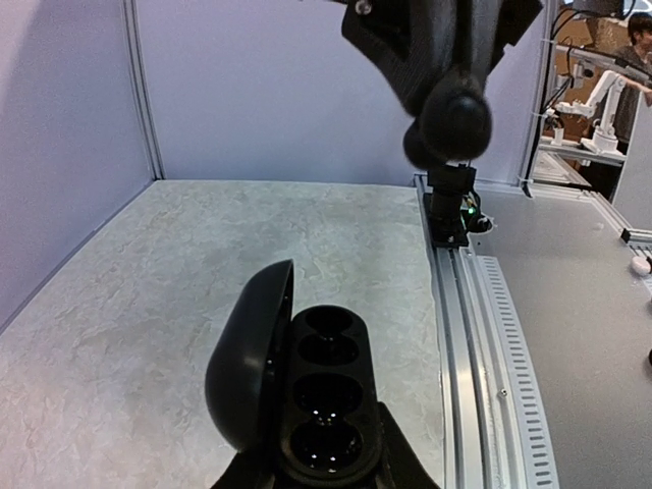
Who's farther from the camera here, the surface at (466, 243) or the surface at (304, 450)? Answer in a sentence.
Answer:
I think the surface at (466, 243).
Who's farther from the camera here, the surface at (348, 375) or the surface at (35, 154)? Answer in a sentence.
Answer:
I think the surface at (35, 154).
Who's farther from the camera here, the surface at (143, 255) or the surface at (489, 51)? Answer in a sentence.
Answer:
I think the surface at (143, 255).
What distance is the surface at (230, 325) from the camera at? Answer in a sentence.
Answer:
It's roughly 7.5cm from the lens.
